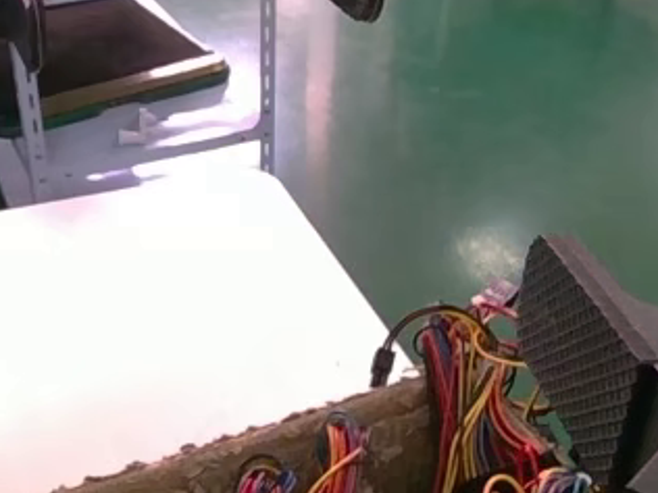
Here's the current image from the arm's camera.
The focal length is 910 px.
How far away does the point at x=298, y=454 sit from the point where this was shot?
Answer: Approximately 0.445 m.
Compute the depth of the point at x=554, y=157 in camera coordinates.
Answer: 2.447 m or so.
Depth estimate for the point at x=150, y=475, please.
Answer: Roughly 0.421 m.
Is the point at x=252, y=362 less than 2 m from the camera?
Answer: Yes
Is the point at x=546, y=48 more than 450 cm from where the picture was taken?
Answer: No
